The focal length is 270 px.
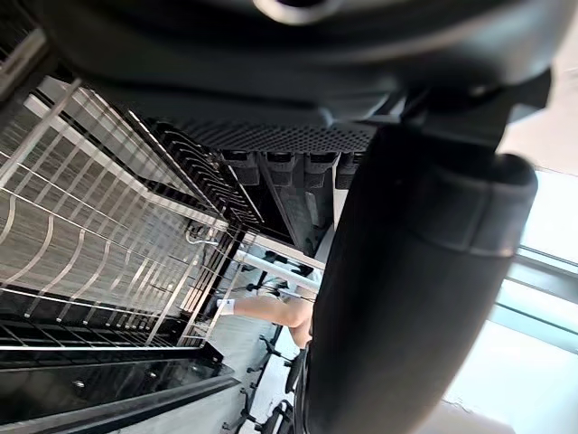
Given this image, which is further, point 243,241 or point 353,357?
point 243,241

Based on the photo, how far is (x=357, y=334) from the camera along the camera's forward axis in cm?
6.0

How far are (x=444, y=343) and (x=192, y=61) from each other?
2.73 inches

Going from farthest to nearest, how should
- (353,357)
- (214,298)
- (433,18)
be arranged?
(214,298)
(353,357)
(433,18)

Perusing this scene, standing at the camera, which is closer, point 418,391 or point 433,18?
point 433,18

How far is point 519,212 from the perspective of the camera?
1.79 inches

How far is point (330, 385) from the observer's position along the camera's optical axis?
0.224 feet

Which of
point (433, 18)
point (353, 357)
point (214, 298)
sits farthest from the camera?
point (214, 298)

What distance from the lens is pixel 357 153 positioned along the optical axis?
9.6 cm

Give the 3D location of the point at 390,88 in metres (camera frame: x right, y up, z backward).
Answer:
(0.015, 0.024, -0.047)

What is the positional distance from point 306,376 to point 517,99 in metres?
0.084

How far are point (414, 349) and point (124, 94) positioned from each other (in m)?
0.076

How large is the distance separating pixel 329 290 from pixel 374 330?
1.4cm

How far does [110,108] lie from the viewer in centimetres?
37.0

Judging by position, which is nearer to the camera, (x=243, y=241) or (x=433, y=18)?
(x=433, y=18)

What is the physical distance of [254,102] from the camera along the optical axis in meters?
0.052

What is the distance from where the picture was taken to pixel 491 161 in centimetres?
4.6

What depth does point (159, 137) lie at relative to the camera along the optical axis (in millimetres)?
402

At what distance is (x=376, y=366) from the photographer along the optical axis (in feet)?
0.198

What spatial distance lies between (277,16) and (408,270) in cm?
4.6

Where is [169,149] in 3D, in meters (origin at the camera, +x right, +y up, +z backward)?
(-0.207, 0.124, -0.426)

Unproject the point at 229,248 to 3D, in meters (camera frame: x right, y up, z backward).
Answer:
(-0.178, -0.048, -0.674)
